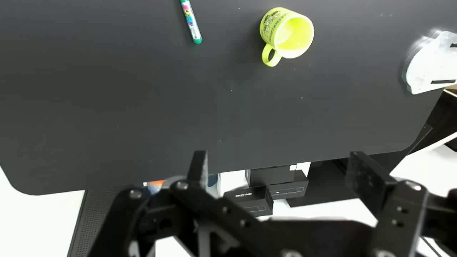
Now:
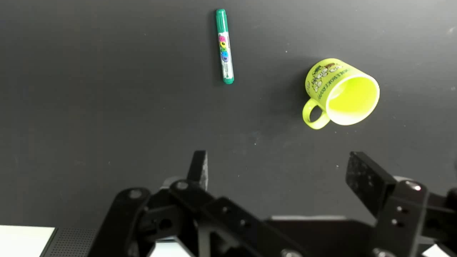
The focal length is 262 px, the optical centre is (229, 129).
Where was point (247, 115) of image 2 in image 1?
[219, 67]
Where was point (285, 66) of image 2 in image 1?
[241, 21]
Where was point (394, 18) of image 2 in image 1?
out of view
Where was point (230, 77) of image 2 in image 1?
[198, 37]
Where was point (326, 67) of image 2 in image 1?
[272, 15]
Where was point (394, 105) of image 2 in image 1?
[336, 38]
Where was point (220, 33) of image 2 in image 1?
[183, 3]
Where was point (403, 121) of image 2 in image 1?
[347, 50]
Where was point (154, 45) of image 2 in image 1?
[133, 22]
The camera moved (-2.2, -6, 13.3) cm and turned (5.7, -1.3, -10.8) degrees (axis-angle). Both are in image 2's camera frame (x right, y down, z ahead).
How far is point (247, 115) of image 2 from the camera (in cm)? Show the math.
In image 1: (219, 67)
Lens distortion: small
Without the rotation = (219, 67) rotated by (-5.7, 1.3, 10.8) degrees = (234, 94)
Parallax in y = 94 - 115 = -21 px
Pixels from centre = 94 - 129 = -35 px
Depth = (focal length * move down - pixels from centre * move ahead) / parallax = (262 * (-6) - (-35) * 13.3) / (-21) = (-1572 - (-465.5)) / (-21) = -1106.5 / (-21) = 52.7 cm
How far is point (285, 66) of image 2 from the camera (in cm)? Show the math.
In image 1: (241, 21)
Lens distortion: small
Without the rotation = (241, 21) rotated by (-5.7, 1.3, 10.8) degrees = (263, 55)
Parallax in x = 263 - 285 = -22 px
Pixels from centre = 263 - 229 = 34 px
Depth = (focal length * move right - pixels from centre * move ahead) / parallax = (262 * (-2.2) - 34 * 13.3) / (-22) = (-576.4 - 452.2) / (-22) = -1028.6 / (-22) = 46.8 cm
